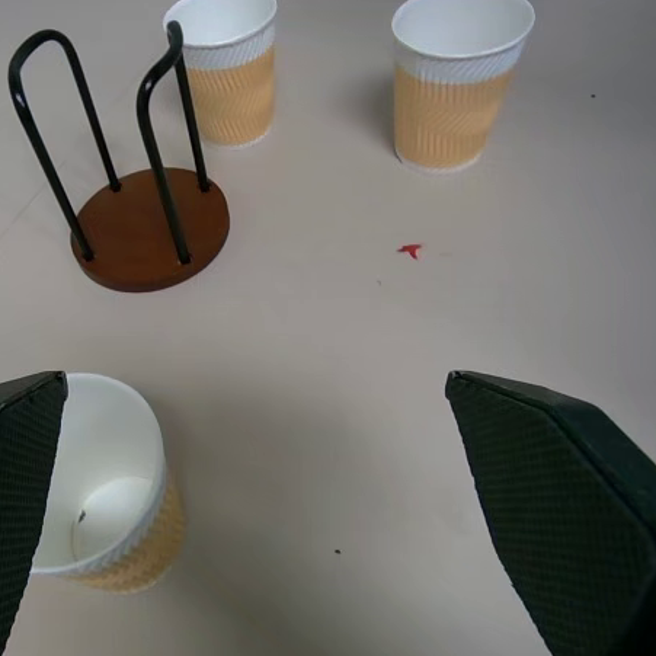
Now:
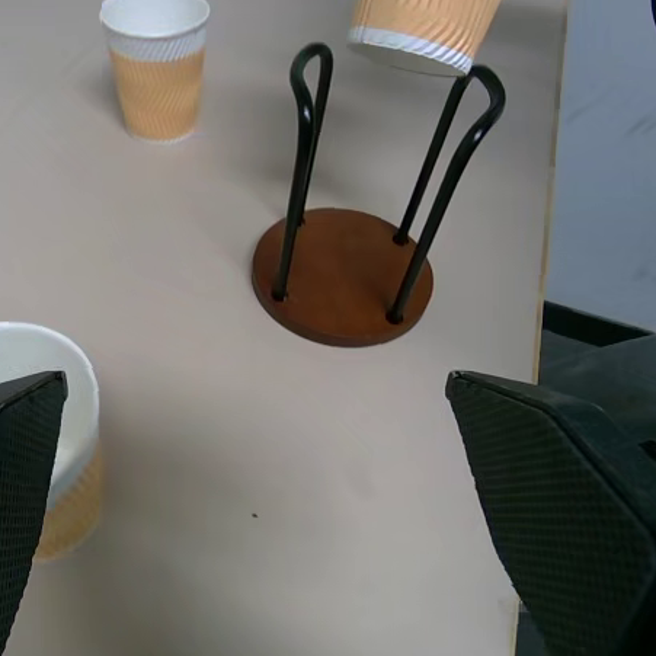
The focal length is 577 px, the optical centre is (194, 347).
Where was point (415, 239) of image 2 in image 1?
hidden
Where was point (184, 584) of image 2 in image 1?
[265, 616]
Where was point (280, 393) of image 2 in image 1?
[364, 414]
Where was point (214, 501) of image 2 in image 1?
[296, 530]
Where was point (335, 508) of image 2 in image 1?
[424, 540]
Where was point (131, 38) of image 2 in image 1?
[196, 50]
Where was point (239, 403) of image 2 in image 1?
[320, 426]
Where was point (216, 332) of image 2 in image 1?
[296, 350]
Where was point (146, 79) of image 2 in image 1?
[215, 87]
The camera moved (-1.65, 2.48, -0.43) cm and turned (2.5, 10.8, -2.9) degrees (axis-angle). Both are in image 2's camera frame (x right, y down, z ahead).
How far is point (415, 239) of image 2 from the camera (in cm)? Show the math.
In image 1: hidden, so can't triangulate
Depth by eye ≈ 35.3 cm
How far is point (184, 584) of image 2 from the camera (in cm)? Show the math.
In image 1: (265, 616)
Lens distortion: small
Without the rotation = (265, 616) rotated by (-2.5, -10.8, 2.9) degrees = (142, 647)
Shift in y = 647 − 584 = 63 px
Pixels from centre = 647 − 347 = 300 px
Depth = (focal length × move down − pixels from centre × move ahead) / shift = (577 × 2.48 − 300 × (-0.43)) / 63 = (1430.96 − (-129)) / 63 = 1559.96 / 63 = 24.8 cm
